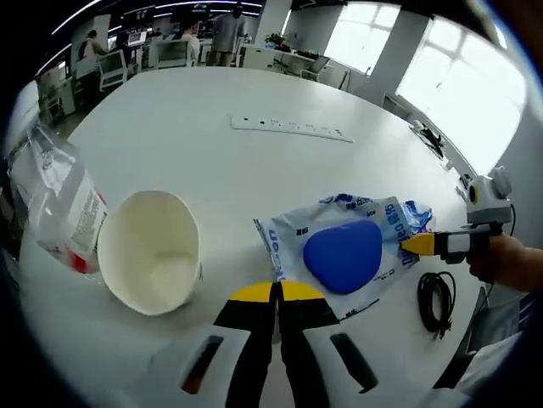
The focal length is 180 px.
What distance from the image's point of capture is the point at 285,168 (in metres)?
0.262

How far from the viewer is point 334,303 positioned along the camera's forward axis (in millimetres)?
148

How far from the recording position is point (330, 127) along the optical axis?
0.408 meters

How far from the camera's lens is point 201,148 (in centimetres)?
24.6

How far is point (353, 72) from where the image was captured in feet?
3.692

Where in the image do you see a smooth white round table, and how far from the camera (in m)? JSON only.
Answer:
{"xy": [195, 127], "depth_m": 0.274}

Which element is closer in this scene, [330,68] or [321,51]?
[330,68]

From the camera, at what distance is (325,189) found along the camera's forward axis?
25.6 centimetres

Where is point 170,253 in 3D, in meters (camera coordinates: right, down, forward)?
(-0.098, 0.047, 0.139)

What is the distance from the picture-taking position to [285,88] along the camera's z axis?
53.5cm

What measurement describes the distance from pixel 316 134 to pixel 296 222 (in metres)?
0.264

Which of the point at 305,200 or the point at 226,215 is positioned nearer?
the point at 226,215

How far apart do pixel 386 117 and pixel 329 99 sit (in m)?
0.483

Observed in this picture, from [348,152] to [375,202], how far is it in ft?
0.597

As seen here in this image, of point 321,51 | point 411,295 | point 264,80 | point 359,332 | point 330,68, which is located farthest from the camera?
point 321,51

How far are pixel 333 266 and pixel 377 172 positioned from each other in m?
0.278

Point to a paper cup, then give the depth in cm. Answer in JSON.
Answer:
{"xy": [153, 251], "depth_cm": 12.5}

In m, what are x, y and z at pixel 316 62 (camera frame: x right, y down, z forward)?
(0.664, -2.381, 2.316)

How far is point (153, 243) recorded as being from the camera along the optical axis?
119 mm
